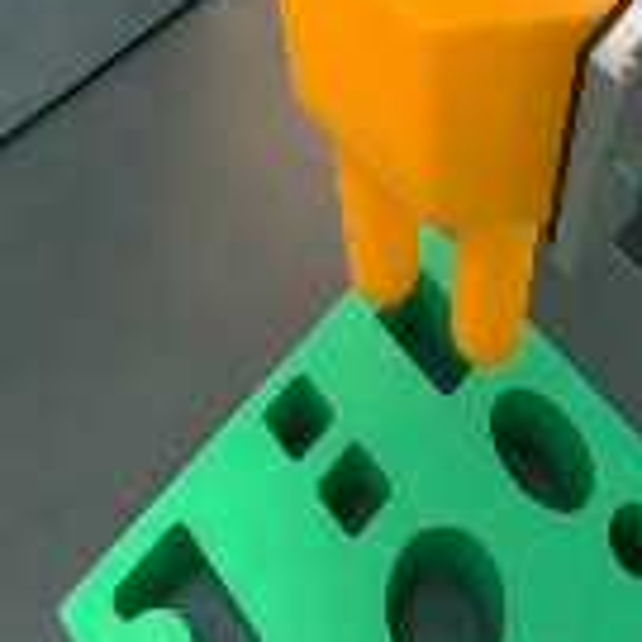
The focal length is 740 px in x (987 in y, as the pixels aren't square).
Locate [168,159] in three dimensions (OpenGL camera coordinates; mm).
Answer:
(-98, 80, -493)

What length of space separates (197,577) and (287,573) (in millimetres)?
69

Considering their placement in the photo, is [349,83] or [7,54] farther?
[7,54]

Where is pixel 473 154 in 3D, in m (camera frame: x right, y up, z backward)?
(0.026, 0.022, -0.125)

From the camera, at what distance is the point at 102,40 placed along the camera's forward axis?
525 millimetres

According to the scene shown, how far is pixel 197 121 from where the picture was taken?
1.657ft

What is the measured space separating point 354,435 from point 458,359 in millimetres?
83

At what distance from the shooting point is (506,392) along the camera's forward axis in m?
0.363

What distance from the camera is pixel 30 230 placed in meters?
0.477

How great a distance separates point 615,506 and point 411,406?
10.1 centimetres

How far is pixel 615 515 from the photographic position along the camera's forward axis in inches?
13.48

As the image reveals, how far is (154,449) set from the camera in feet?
1.363

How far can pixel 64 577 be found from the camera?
15.43 inches

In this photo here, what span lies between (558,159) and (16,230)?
42.1 centimetres

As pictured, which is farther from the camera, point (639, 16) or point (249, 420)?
point (249, 420)

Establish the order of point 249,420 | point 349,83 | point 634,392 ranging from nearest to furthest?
point 349,83
point 249,420
point 634,392

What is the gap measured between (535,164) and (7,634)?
0.345 meters

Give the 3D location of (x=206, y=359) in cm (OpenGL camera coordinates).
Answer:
(-6.4, -1.5, -43.4)

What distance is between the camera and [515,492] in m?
0.340

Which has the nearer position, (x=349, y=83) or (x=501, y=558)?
(x=349, y=83)

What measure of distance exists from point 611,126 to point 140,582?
297 millimetres

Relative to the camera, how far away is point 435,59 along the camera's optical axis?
0.366ft

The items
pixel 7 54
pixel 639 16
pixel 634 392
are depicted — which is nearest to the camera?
pixel 639 16
